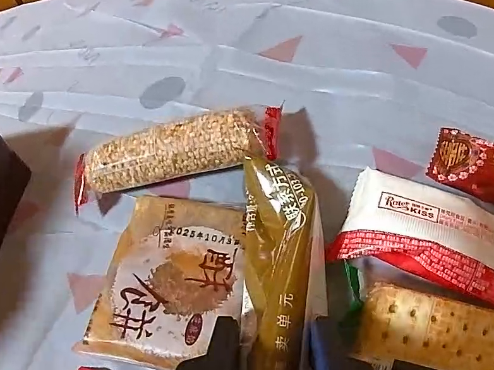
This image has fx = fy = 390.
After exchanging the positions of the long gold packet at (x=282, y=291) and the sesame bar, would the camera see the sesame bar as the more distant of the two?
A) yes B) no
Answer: B) no
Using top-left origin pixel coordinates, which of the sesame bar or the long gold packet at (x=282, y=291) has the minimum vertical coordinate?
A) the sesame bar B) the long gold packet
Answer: A) the sesame bar
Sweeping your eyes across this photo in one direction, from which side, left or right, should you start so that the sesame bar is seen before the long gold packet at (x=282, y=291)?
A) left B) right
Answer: A) left
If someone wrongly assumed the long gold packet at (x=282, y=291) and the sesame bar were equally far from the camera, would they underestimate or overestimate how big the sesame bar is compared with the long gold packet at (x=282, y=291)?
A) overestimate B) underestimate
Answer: B) underestimate
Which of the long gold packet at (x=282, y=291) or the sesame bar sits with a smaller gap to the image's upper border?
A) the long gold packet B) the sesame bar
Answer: B) the sesame bar
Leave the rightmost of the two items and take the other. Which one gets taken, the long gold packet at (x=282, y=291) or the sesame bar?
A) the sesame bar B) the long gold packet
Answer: A) the sesame bar
